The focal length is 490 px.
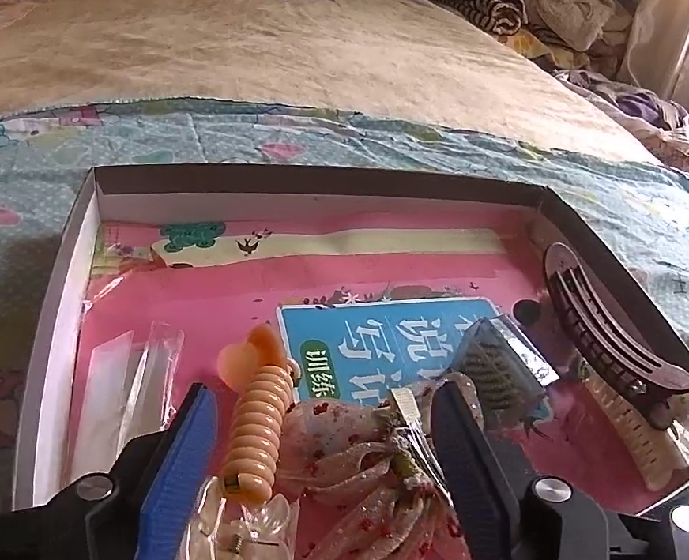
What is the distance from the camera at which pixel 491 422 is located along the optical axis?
206 millimetres

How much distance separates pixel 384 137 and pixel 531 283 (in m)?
0.196

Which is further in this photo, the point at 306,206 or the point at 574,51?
the point at 574,51

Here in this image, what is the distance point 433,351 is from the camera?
9.12 inches

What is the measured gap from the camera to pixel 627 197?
1.485ft

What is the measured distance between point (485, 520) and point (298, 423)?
99 mm

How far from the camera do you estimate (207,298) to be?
9.06 inches

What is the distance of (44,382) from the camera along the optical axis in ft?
0.482

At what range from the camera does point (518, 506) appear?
0.236 feet

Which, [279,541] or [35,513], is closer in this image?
[35,513]

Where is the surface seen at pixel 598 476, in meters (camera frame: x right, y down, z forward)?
(0.120, 0.092, 0.193)

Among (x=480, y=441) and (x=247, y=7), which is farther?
(x=247, y=7)

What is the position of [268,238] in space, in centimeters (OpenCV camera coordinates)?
(-4.3, -2.4, 27.4)

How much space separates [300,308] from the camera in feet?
0.778

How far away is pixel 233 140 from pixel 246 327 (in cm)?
19.7

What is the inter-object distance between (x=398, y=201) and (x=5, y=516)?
27.4 centimetres

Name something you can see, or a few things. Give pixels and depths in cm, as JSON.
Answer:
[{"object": "box", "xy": [60, 280], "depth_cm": 18.0}]

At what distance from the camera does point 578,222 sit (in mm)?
303
